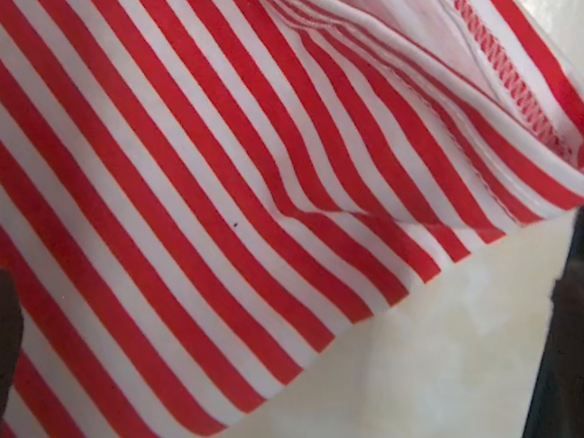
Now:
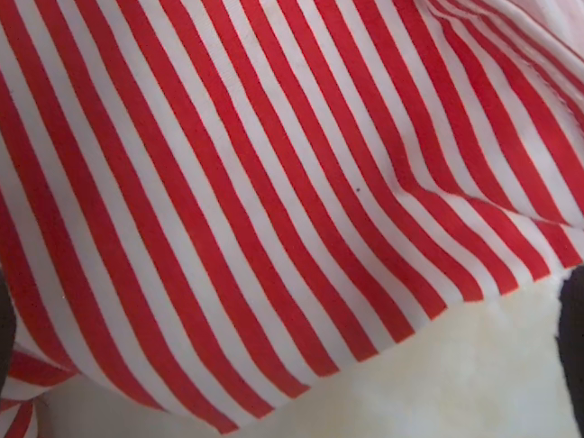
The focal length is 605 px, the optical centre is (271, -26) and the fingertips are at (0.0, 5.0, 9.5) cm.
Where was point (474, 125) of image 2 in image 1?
[345, 138]
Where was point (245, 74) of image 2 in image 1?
[88, 125]
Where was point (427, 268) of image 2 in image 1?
[311, 293]
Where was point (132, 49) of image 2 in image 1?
out of view
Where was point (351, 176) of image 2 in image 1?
[226, 211]
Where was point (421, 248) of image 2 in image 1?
[304, 273]
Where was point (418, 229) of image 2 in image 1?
[301, 253]
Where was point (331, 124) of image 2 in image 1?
[197, 161]
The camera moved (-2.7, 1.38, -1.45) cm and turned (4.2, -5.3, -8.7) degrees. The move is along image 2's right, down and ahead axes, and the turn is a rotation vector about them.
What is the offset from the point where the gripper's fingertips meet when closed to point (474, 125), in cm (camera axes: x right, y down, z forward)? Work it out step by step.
Match in image 1: (345, 138)
Lens distortion: small
Without the rotation = (345, 138) rotated by (-4.2, 5.3, 8.7) degrees = (375, 203)
Disparity in x = 375 - 474 = -99 px
Pixels from centre = 375 - 271 = 104 px
Depth = (focal length · move right - pixels from centre · move ahead) / disparity = (605 · (-2.7) - 104 · (-1.45)) / (-99) = (-1633.5 - (-150.8)) / (-99) = -1482.7 / (-99) = 15.0 cm
Right of the camera ≈ 5.0 cm
Down from the camera ≈ 3.5 cm
Offset = (right, down, depth) - fingertips = (5.0, 3.5, 15.0) - (0.0, 5.0, 9.5) = (5.0, -1.5, 5.5) cm
Would closing now pinch that exact spot? no
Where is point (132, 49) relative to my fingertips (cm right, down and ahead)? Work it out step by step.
Match in image 1: out of view, so can't triangulate
Estimated depth ≈ 15.9 cm
Right of the camera ≈ -3.7 cm
Down from the camera ≈ 1.8 cm
Offset = (right, down, depth) - fingertips = (-3.7, 1.8, 15.9) - (0.0, 5.0, 9.5) = (-3.7, -3.2, 6.4) cm
Would closing now pinch that exact spot? no
